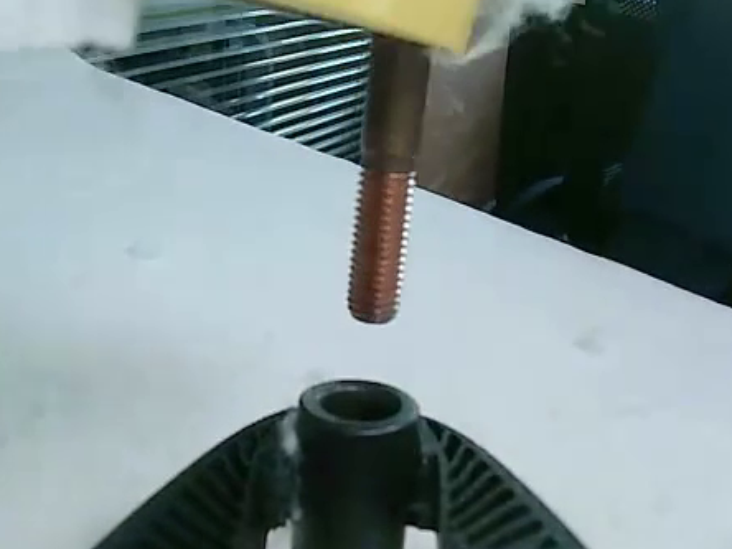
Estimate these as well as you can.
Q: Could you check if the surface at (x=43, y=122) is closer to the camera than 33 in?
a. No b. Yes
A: b.
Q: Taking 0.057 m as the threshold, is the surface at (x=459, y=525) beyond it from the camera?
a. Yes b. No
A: a.
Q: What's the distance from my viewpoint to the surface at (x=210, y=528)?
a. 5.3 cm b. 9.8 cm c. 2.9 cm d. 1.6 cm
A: b.
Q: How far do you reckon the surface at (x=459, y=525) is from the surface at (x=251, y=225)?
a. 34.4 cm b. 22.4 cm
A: a.
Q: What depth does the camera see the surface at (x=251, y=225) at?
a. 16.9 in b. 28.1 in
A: a.
